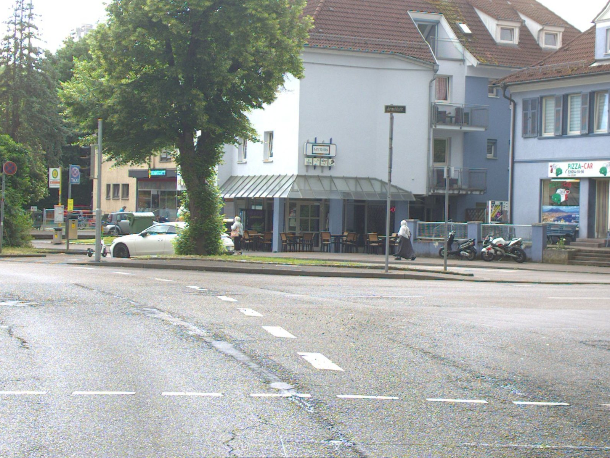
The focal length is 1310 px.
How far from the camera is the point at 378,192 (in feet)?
190

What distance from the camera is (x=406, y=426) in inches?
364

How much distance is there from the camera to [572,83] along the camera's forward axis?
52.1 meters

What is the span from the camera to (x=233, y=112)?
3899 centimetres

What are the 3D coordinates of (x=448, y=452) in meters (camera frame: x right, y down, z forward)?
(0.90, 1.40, 8.27)

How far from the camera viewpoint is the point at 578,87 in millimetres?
51896

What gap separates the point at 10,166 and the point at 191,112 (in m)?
9.16

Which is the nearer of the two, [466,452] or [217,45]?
[466,452]

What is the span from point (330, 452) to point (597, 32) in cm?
4853

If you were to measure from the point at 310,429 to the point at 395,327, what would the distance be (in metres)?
8.66

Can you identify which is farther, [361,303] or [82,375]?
[361,303]

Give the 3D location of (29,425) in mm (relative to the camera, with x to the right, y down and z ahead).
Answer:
(-1873, 1326, 8841)

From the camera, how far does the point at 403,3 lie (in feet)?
201

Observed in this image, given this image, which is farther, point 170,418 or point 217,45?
point 217,45

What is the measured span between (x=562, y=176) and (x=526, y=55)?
1084 cm

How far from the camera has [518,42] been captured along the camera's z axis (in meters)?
62.4

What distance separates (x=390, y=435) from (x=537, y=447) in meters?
0.97

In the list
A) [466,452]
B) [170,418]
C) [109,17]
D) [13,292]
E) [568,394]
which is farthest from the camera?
[109,17]

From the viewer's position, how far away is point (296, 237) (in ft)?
189

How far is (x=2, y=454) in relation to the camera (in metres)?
7.91

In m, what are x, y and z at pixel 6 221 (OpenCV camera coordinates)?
(-10.14, -0.27, 44.21)

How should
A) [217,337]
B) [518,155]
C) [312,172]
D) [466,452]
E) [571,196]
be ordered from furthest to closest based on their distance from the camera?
[518,155], [312,172], [571,196], [217,337], [466,452]

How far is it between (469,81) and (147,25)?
27.7 metres
